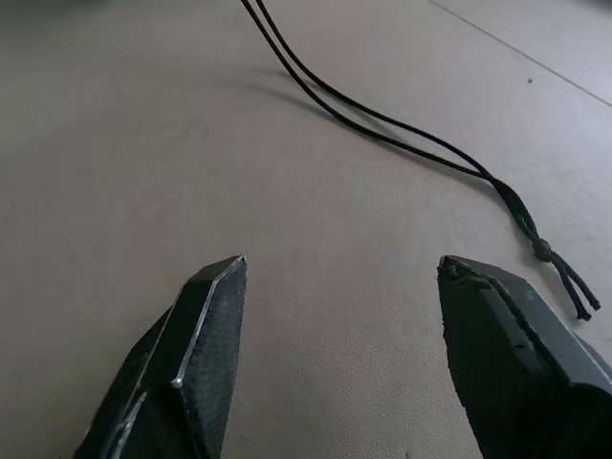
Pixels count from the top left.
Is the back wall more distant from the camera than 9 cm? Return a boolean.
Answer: not in frame
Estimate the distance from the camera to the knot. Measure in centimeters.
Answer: 14.6
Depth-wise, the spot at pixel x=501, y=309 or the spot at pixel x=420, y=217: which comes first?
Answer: spot at pixel x=501, y=309
